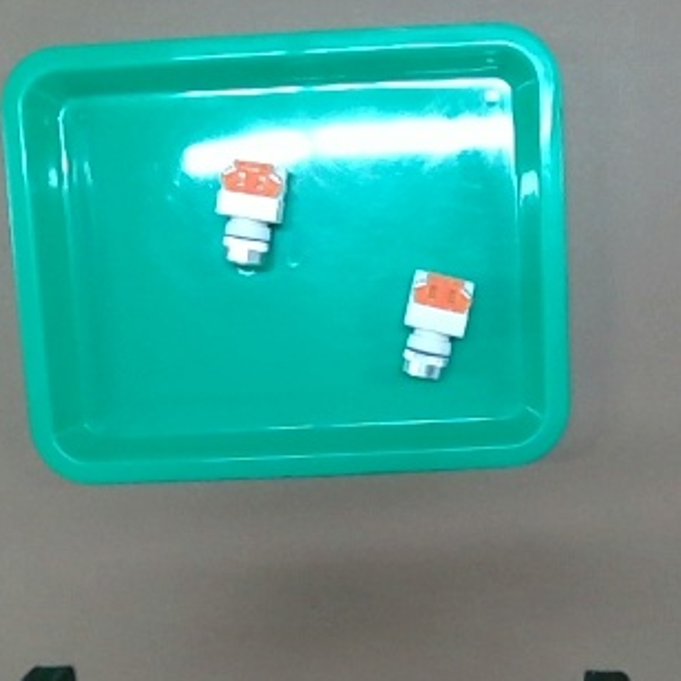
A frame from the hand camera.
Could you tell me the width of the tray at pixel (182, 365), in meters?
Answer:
0.331
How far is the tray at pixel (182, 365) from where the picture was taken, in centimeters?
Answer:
55.0
